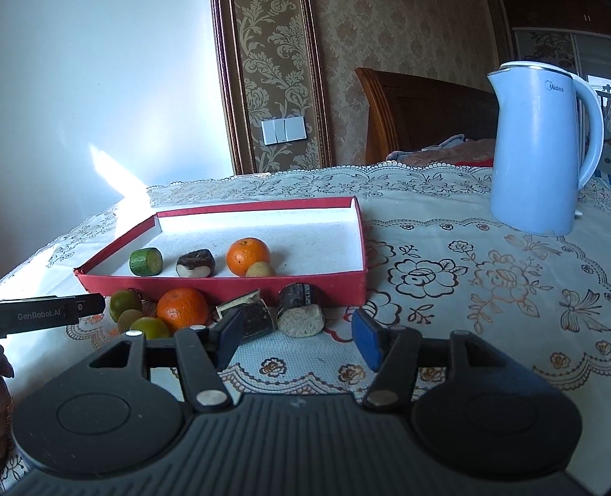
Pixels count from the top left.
**What is the depth separation between point 407,192 and point 220,190, the farther of the two?
[A] 35 cm [B] 16 cm**
B

**What is the depth separation between point 164,249 and point 358,103, the farther of the two?
[A] 83 cm [B] 132 cm [C] 53 cm [D] 33 cm**
A

**Which is nearer in depth, point 413,33 or point 181,319?
[A] point 181,319 [B] point 413,33**
A

**What depth does the camera see point 476,67 at?
[A] 314 cm [B] 47 cm [C] 167 cm [D] 88 cm**
C

**distance point 164,249 and point 407,192
[A] 9 cm [B] 19 cm [C] 4 cm [D] 40 cm**
D

**Based on this photo, what's the distance between point 358,103 and point 220,190?
[A] 89 cm [B] 302 cm [C] 163 cm [D] 48 cm**
A

